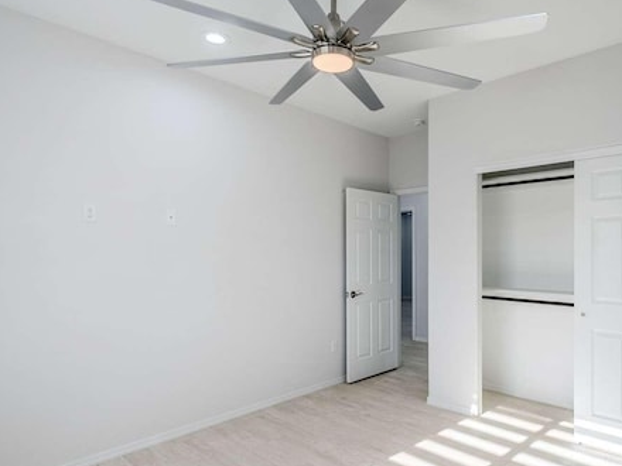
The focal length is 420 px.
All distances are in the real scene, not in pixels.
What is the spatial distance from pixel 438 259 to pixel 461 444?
152 cm

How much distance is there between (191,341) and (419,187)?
2.87m

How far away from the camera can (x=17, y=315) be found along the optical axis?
267 cm

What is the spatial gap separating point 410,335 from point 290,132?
164 inches

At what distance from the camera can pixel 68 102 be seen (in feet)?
9.53

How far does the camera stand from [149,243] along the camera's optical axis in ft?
10.5

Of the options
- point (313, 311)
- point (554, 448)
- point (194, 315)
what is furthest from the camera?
point (313, 311)

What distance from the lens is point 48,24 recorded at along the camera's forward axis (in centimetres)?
286

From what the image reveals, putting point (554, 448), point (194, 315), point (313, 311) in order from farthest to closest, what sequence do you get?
point (313, 311)
point (194, 315)
point (554, 448)

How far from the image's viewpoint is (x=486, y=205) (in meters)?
4.19

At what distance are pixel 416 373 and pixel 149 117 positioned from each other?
12.0 ft

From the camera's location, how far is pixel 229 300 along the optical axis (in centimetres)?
358

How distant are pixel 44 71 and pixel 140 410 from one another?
2304 millimetres

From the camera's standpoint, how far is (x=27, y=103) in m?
2.77

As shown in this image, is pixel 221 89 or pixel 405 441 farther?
pixel 221 89

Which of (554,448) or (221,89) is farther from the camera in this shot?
(221,89)

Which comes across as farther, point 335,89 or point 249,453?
point 335,89

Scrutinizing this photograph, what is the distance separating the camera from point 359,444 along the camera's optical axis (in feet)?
9.55

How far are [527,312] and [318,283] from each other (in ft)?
6.71

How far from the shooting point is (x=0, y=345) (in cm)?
261

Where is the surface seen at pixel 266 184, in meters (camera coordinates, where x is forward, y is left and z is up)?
(3.86, 0.38, 0.43)

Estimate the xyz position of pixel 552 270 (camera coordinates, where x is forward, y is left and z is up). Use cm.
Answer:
(371, -229, -35)

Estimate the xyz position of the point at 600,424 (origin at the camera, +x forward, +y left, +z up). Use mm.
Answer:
(2667, -2044, -1353)
